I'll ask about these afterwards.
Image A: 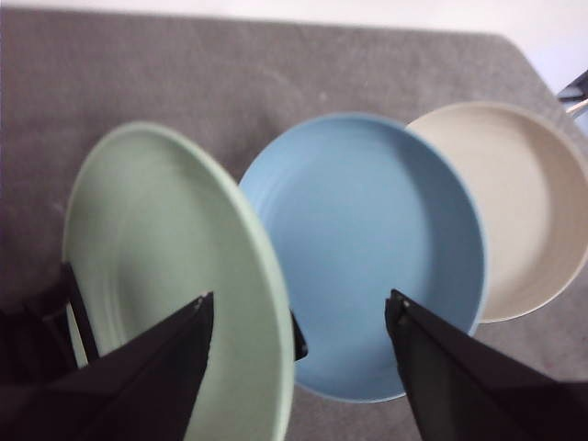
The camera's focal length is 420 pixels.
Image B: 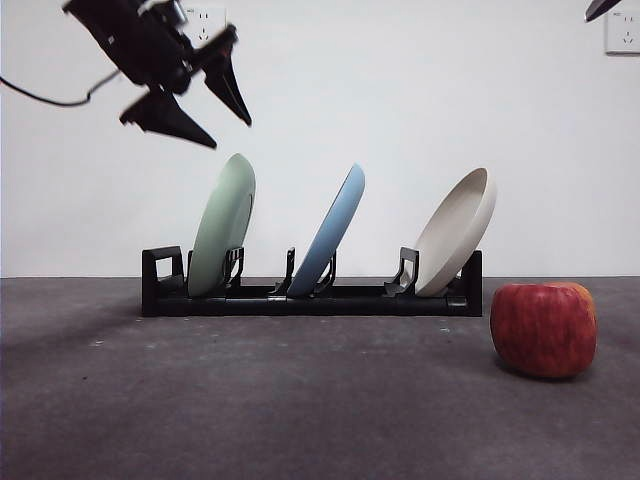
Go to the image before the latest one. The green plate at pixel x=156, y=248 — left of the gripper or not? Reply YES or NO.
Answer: YES
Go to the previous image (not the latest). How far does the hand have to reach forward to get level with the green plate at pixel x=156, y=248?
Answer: Around 0.106 m to go.
